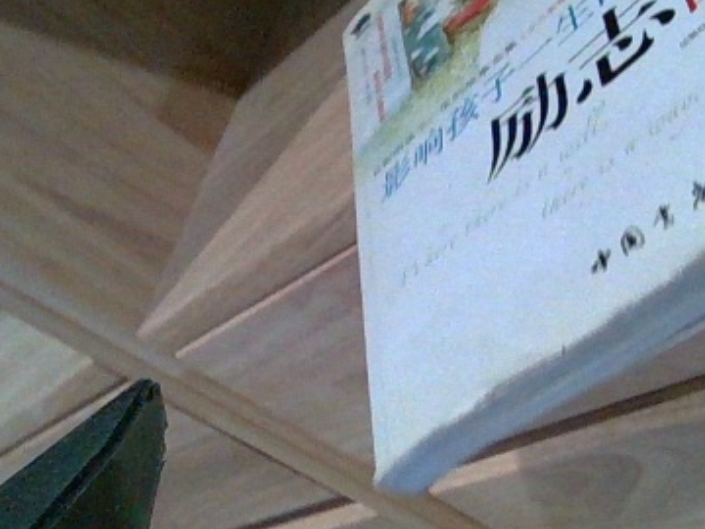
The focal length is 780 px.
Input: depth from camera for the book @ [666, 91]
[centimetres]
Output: 14.6 centimeters
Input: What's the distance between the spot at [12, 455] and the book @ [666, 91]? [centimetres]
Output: 42.5 centimeters
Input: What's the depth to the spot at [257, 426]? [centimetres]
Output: 36.9 centimeters
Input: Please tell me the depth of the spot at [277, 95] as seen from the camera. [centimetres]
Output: 40.7 centimeters
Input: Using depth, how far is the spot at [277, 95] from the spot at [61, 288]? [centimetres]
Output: 14.2 centimeters
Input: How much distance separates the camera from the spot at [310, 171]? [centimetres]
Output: 29.5 centimeters
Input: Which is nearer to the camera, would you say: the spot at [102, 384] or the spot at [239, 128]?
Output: the spot at [102, 384]
